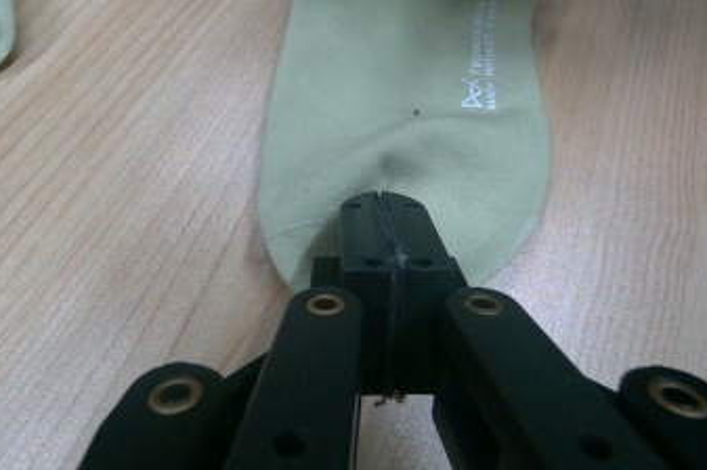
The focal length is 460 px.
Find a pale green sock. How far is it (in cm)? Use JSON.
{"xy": [408, 116], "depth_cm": 11.7}
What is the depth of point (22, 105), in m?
0.128
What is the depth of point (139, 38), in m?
0.143
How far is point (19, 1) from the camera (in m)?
0.147
